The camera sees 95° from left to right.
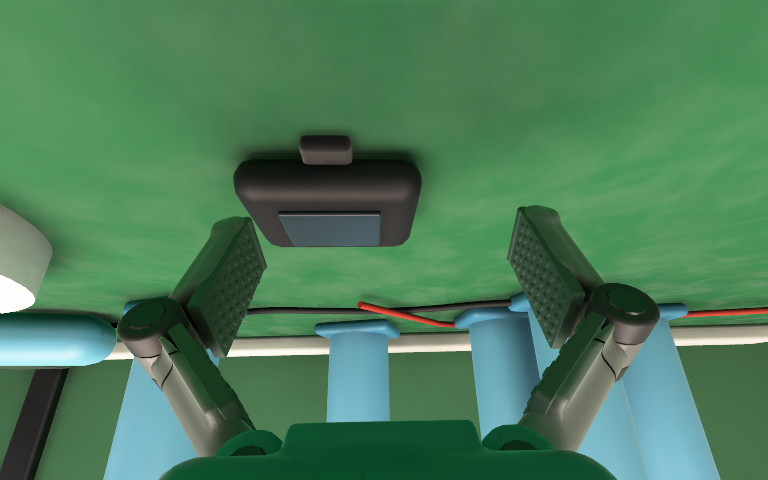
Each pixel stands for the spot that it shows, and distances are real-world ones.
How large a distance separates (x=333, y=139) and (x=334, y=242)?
0.063 meters

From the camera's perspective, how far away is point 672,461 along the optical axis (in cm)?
39.3

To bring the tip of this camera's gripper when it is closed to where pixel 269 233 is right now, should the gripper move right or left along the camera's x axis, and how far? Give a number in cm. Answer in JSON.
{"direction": "left", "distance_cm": 6.1}

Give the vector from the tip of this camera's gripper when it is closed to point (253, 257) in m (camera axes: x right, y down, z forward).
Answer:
(-0.049, 0.008, -0.005)

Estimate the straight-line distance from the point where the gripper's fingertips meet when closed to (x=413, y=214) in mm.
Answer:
46

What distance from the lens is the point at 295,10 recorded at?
0.331 feet

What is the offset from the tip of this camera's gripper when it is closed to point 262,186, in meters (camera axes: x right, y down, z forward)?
(-0.052, -0.022, 0.016)

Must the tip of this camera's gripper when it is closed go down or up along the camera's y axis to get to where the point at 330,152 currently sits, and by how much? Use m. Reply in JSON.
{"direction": "up", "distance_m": 0.035}

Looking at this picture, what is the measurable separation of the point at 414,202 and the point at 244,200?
7.7 cm

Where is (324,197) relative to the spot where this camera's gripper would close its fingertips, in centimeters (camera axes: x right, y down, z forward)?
(-2.6, -1.7, 1.9)

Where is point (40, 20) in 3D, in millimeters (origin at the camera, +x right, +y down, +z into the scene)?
(-99, -63, 102)

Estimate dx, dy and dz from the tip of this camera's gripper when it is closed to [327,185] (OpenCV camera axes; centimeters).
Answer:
(-2.5, -2.2, 1.6)

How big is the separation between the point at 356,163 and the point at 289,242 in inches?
2.69

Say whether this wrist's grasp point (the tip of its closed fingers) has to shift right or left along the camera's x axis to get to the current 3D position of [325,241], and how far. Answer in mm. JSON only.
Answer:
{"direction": "left", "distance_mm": 32}

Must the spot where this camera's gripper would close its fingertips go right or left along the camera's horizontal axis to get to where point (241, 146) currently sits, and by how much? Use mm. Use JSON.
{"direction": "left", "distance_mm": 63}

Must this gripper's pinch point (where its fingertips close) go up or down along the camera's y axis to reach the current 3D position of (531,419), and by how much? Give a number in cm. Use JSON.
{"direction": "down", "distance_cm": 3.9}

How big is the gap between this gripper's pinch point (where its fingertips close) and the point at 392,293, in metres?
0.260

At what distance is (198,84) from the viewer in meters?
0.124

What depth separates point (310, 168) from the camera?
0.154m

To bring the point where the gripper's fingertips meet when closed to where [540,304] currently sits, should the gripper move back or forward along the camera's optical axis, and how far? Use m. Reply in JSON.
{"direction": "back", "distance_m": 0.025}
